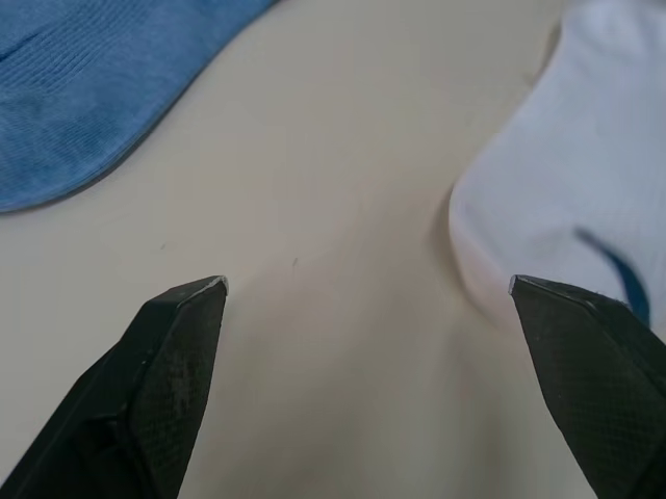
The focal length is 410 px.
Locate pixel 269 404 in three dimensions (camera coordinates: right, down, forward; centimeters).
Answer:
(-1.6, 3.8, 10.0)

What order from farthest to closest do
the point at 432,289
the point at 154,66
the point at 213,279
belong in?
the point at 154,66 > the point at 432,289 > the point at 213,279

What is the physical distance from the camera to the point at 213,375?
0.101m

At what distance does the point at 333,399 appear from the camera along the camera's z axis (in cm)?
10.5

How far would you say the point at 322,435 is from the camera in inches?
3.92

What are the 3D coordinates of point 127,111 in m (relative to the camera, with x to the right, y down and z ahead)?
(-0.077, -0.052, 0.153)

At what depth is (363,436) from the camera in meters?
0.101

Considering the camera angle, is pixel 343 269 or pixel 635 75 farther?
pixel 635 75

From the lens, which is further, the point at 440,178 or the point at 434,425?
the point at 440,178

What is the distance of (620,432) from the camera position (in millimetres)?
62

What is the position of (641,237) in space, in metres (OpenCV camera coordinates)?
(0.102, -0.004, 0.135)

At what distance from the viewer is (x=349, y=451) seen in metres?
0.099

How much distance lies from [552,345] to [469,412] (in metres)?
0.033

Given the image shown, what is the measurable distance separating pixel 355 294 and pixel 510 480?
0.060m

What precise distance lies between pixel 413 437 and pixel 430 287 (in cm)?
4.3

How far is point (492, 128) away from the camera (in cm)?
16.4

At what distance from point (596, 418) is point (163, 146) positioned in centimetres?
15.1

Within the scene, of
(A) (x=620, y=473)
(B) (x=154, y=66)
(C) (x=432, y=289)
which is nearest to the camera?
(A) (x=620, y=473)

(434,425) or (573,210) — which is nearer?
(434,425)

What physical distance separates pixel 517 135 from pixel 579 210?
0.132ft

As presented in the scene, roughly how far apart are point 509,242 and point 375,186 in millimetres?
48

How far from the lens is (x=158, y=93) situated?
0.530 feet

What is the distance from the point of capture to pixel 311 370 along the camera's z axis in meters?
0.108
